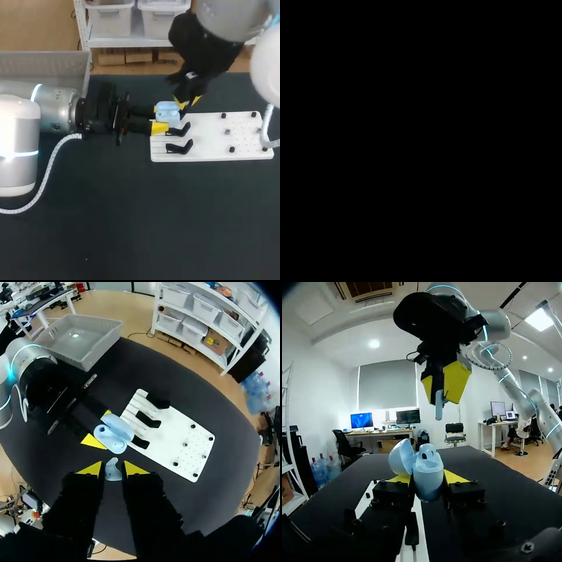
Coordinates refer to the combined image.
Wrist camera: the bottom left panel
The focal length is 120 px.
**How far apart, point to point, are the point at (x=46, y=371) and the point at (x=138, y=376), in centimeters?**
29.6

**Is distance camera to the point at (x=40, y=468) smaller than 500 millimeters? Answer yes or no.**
Yes.

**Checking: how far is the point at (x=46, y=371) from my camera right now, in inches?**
4.4

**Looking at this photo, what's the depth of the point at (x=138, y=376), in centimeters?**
37.5

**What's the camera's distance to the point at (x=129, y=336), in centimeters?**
138.2

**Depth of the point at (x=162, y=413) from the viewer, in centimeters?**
34.8

